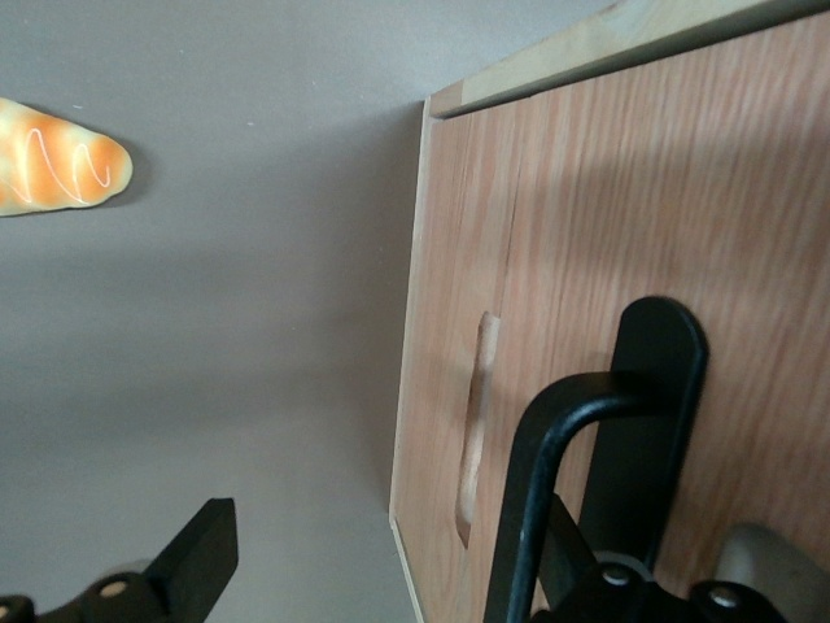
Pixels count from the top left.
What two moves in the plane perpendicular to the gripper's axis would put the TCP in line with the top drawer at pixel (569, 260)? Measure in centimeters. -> Move the gripper 6.2cm right and 7.0cm up.
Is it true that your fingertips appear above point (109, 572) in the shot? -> Yes.
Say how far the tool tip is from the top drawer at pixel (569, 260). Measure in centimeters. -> I'd put it at 9.5cm.
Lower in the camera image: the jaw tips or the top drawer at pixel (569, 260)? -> In the camera image, the jaw tips appear lower than the top drawer at pixel (569, 260).
